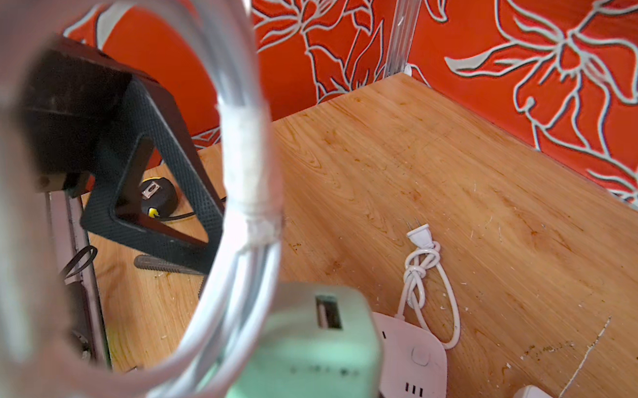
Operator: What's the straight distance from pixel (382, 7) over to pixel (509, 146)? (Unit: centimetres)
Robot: approx. 37.0 centimetres
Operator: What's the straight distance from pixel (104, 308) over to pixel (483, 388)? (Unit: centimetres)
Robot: approx. 44.2 centimetres
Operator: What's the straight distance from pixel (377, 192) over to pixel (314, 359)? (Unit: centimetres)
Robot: approx. 48.2 centimetres
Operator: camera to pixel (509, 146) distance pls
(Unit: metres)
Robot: approx. 0.625 metres
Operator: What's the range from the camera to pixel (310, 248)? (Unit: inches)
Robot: approx. 18.0 inches
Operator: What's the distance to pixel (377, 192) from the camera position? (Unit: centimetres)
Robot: approx. 53.7 centimetres
